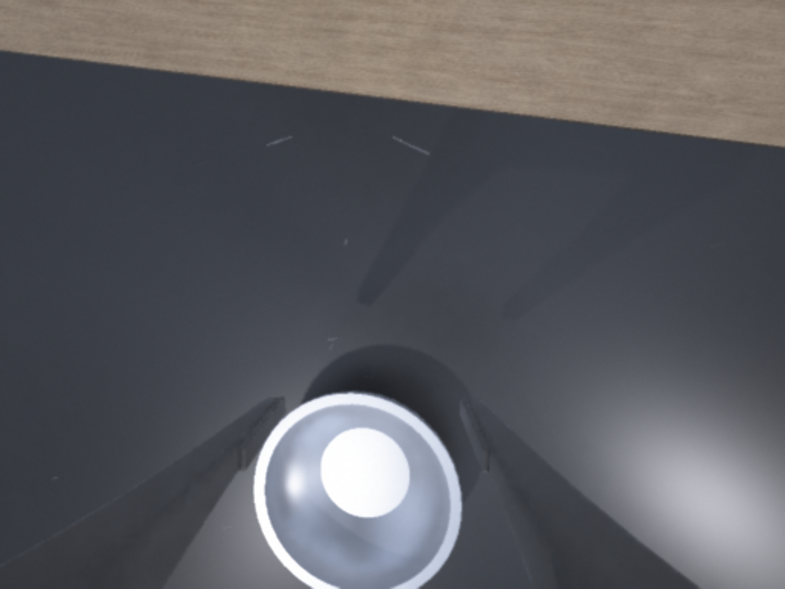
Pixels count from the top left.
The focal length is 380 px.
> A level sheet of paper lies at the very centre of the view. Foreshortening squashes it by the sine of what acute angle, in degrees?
82 deg
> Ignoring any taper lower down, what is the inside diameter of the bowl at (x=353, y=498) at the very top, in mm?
91 millimeters
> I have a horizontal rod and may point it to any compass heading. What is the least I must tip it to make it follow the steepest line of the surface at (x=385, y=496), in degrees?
0 deg
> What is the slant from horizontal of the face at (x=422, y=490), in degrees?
30 deg
